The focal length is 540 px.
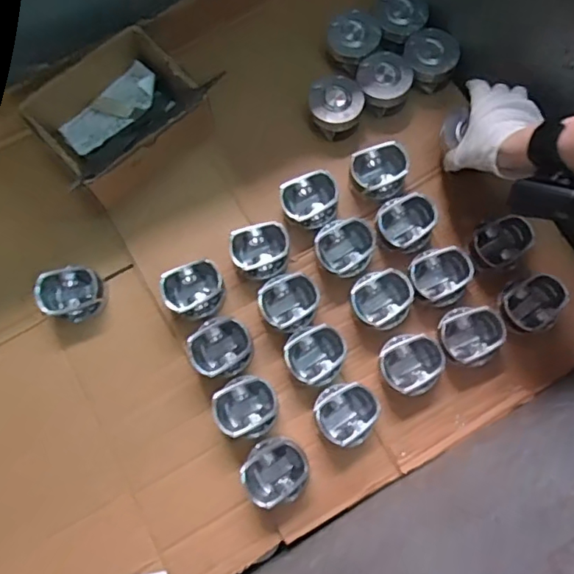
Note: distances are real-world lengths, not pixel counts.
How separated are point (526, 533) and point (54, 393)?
58.3 centimetres

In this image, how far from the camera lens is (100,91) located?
0.74 m

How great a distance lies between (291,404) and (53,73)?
0.52m

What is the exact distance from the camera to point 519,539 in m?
0.33

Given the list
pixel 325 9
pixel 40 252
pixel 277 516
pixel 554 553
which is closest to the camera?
pixel 554 553

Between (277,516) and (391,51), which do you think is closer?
(277,516)

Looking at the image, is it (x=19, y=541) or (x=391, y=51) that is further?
(x=391, y=51)

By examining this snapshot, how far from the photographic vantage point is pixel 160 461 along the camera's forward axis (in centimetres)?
67.8

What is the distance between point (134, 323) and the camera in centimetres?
69.9

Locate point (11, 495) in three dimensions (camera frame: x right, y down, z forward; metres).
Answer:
(-0.350, 0.265, 0.682)

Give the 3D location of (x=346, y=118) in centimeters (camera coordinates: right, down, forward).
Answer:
(7.9, -22.5, 71.8)

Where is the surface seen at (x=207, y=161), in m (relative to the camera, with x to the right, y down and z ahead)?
(-0.104, -0.165, 0.708)

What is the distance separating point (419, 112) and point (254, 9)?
0.28 meters

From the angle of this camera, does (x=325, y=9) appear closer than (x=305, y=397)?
No

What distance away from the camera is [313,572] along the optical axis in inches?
20.39

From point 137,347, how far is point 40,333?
127 mm

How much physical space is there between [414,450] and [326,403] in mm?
130

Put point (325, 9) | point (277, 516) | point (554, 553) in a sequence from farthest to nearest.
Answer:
point (325, 9), point (277, 516), point (554, 553)

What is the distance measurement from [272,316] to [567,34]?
17.86 inches

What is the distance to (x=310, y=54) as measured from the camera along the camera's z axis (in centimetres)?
83.4

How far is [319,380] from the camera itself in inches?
25.50

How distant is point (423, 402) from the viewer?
2.204 feet

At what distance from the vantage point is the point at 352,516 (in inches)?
24.42
